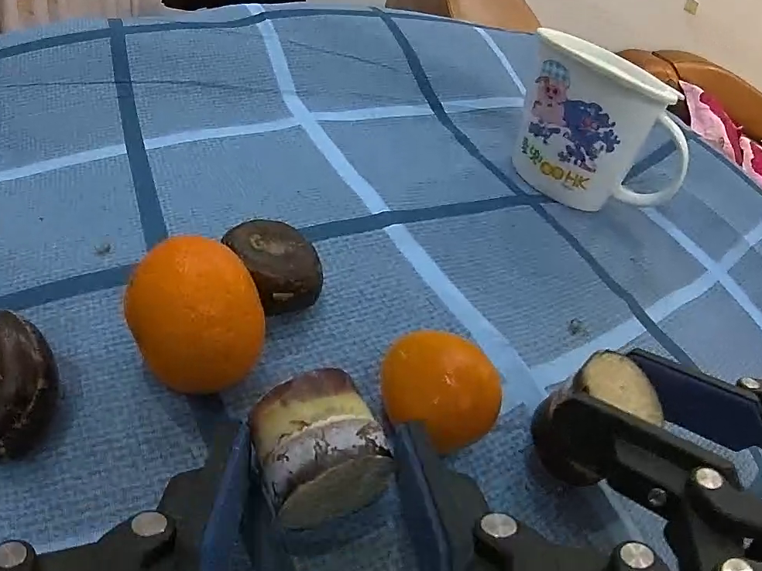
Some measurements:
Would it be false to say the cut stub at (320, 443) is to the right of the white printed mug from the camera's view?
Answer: Yes.
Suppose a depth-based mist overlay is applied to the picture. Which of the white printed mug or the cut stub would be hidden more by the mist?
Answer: The white printed mug.
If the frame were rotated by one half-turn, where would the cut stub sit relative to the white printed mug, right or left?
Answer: Right.
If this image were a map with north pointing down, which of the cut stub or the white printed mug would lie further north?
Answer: The cut stub.
